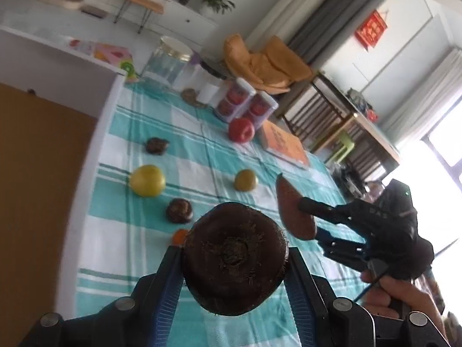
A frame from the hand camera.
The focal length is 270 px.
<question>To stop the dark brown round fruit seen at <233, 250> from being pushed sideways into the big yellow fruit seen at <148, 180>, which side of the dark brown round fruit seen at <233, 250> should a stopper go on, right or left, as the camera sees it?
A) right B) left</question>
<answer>B)</answer>
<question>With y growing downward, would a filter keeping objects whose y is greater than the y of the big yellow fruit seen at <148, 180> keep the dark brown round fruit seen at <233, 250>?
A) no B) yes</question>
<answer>B)</answer>
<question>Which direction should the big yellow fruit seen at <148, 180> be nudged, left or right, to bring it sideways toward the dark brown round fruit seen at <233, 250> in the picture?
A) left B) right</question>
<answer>B)</answer>
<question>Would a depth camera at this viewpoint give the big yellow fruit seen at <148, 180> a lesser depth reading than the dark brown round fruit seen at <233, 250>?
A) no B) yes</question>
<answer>A)</answer>
